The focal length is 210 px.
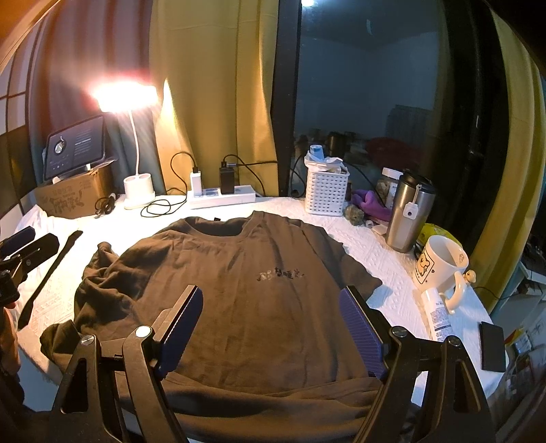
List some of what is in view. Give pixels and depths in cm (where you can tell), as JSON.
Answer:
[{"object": "thin black strap", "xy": [44, 283]}, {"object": "white cartoon-printed ceramic mug", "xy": [440, 269], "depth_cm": 26.0}, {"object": "steel travel tumbler", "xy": [409, 211], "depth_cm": 33.3}, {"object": "dark brown short-sleeved cotton T-shirt", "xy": [239, 290], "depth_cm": 31.4}, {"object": "white textured worktop", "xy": [375, 259], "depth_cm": 38.2}]

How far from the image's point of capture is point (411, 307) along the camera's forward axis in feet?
0.90

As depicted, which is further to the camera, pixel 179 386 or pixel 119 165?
pixel 119 165

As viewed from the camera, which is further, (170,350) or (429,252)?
(429,252)

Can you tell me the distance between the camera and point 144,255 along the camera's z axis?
320mm

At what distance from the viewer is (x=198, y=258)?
0.37 meters

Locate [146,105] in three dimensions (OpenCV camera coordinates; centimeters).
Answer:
(-32.8, -33.7, 40.2)

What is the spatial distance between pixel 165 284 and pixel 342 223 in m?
0.41

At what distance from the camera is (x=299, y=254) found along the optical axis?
1.221 feet

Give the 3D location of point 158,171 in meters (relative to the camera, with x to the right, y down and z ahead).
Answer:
(-0.346, -0.188, 0.557)

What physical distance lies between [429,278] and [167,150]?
686 mm

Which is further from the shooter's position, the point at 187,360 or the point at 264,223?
the point at 264,223

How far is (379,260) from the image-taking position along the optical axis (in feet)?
1.24

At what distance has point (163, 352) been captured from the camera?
2.40 inches

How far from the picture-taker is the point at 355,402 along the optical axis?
0.16 meters

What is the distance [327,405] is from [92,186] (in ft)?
2.31

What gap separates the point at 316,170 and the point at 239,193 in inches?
8.63

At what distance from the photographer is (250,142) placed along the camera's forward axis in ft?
1.70
